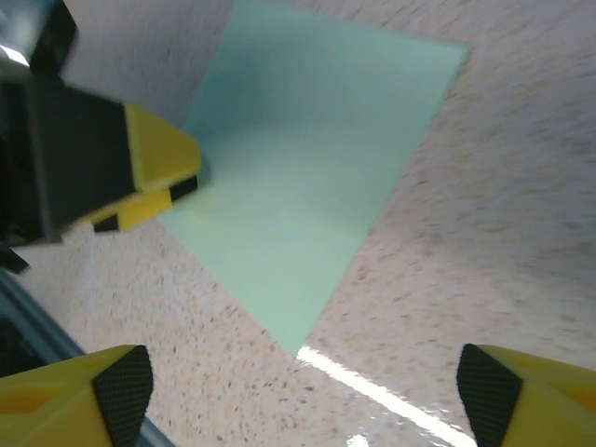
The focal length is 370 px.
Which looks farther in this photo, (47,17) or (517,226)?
(47,17)

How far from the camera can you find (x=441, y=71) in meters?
0.184

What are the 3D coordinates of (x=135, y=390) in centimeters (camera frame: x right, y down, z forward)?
(-3.9, 3.8, 8.5)

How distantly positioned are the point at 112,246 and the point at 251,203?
0.594 feet

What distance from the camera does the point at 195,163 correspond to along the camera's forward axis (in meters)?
0.172

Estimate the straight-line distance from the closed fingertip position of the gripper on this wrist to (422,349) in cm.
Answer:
10.5

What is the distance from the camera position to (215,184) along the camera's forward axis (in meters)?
0.273

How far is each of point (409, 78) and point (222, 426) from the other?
0.248 metres

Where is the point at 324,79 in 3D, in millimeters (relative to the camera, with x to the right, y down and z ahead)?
(16, -91, 225)

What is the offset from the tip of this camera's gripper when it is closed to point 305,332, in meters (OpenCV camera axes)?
(0.002, 0.028, 0.122)

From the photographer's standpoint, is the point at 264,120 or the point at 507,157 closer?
the point at 507,157

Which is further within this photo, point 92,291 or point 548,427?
point 92,291

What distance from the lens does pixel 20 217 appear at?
0.451 ft

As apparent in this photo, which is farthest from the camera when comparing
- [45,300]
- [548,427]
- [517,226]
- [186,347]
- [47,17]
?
[45,300]

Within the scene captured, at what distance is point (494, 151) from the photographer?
0.546 feet

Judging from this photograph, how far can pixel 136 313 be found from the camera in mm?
315

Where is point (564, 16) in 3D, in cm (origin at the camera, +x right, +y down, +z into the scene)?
(11.5, -9.1, 15.6)

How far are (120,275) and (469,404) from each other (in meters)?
0.322

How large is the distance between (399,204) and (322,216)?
0.153 feet

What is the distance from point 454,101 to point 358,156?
0.056 m

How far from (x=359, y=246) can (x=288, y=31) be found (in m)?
0.156

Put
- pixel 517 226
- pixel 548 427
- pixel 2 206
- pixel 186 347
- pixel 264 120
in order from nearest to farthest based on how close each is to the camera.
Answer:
pixel 548 427
pixel 2 206
pixel 517 226
pixel 264 120
pixel 186 347

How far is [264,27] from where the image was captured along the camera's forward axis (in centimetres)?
26.0

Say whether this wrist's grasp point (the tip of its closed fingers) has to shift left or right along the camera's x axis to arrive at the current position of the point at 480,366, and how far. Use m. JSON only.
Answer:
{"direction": "right", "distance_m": 0.040}

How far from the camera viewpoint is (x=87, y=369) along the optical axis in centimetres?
7.5

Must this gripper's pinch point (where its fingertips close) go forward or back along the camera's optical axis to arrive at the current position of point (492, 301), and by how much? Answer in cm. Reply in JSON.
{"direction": "forward", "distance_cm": 6.8}

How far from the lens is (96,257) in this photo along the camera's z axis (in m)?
0.364
